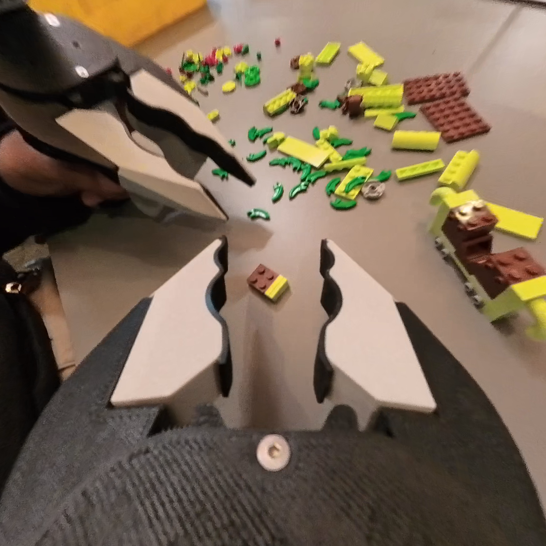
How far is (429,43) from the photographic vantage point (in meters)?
0.268

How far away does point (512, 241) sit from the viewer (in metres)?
0.163

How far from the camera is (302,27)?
338mm

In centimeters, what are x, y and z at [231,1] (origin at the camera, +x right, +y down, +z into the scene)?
(-6.7, -44.3, 42.6)

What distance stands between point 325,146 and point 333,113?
5.1 centimetres

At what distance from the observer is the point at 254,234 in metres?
0.208

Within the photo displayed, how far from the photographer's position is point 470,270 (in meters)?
0.147

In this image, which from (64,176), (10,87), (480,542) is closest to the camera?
(480,542)

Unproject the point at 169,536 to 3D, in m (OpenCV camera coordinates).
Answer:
(-0.015, 0.039, 0.042)

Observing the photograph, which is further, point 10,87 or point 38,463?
point 10,87

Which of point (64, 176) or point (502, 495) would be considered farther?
point (64, 176)

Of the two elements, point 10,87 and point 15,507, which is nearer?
point 15,507

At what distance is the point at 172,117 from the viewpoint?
7.01 inches

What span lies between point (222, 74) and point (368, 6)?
201mm

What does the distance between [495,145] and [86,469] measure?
27.9cm

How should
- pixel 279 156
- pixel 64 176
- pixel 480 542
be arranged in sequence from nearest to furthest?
pixel 480 542, pixel 64 176, pixel 279 156

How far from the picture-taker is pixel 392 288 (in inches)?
6.57

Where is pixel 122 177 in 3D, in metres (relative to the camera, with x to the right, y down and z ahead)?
(-0.084, -0.054, 0.151)

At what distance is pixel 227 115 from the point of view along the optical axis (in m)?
0.286

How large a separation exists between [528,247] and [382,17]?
0.324 meters

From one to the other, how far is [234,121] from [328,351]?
0.912ft

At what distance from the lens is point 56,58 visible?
15.2cm
